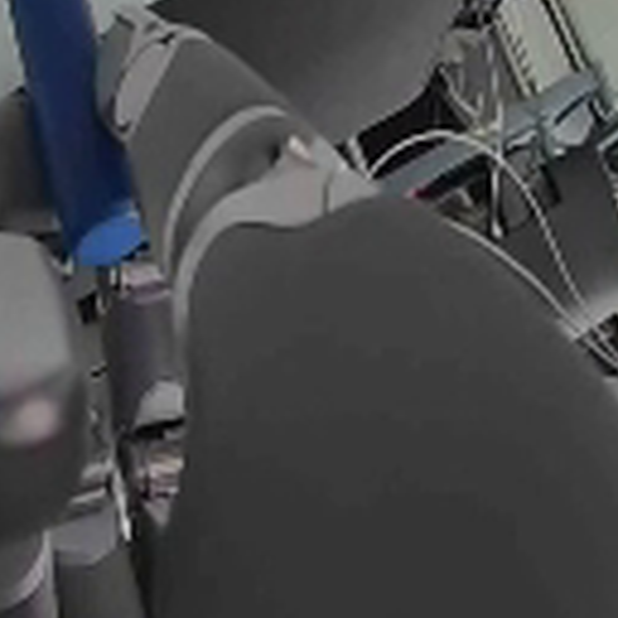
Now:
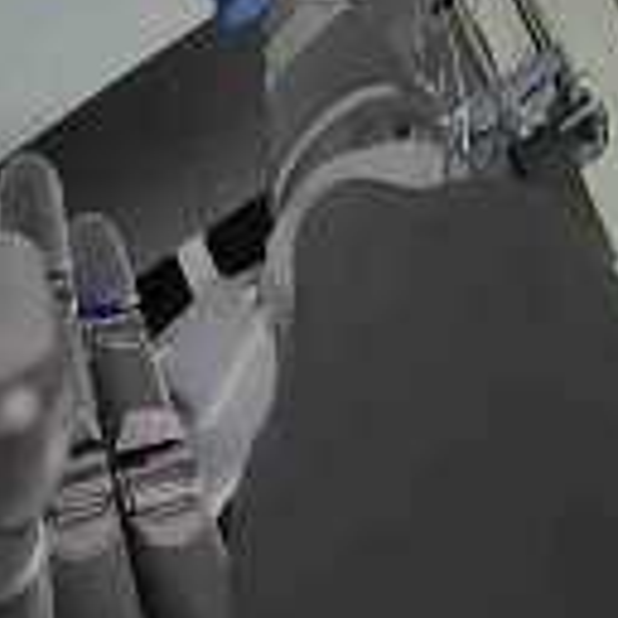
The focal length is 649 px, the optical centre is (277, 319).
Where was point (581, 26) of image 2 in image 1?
out of view
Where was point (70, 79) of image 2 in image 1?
out of view
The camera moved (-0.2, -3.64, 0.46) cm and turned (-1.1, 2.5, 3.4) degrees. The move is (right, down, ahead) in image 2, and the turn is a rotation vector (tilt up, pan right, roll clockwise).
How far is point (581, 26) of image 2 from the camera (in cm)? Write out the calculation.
Match in image 1: out of view, so can't triangulate
Estimated depth ≈ 301.6 cm
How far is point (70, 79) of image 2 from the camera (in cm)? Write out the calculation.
Match in image 1: out of view, so can't triangulate
Estimated depth ≈ 24.7 cm
